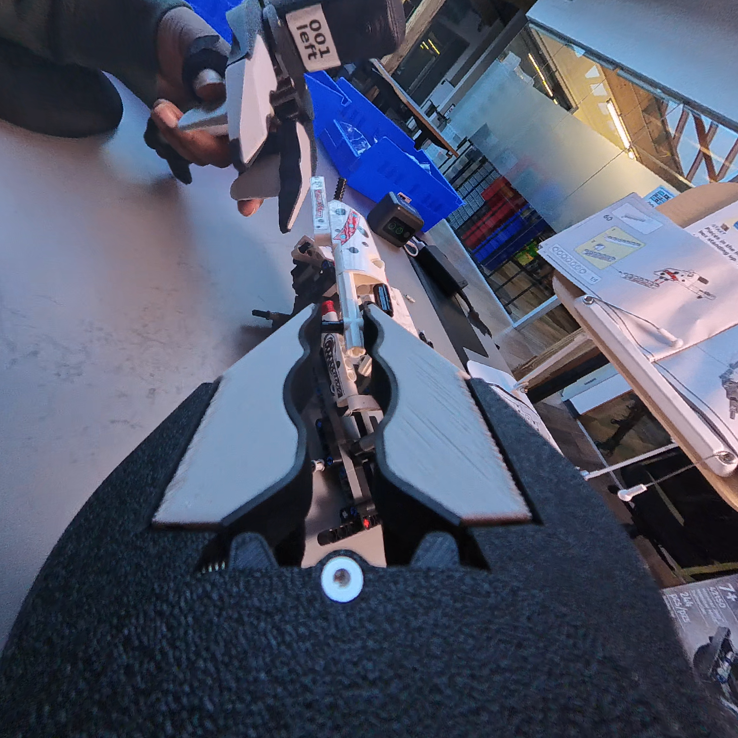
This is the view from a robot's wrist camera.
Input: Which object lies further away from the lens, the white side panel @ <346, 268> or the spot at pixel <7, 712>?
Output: white side panel @ <346, 268>
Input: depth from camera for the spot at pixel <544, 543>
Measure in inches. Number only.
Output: 2.5
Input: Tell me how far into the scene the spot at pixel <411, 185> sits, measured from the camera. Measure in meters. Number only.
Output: 0.679
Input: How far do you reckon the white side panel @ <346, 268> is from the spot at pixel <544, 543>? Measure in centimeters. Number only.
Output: 11.6
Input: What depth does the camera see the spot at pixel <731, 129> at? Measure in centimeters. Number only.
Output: 328.3
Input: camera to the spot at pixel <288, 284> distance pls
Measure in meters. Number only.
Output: 0.329
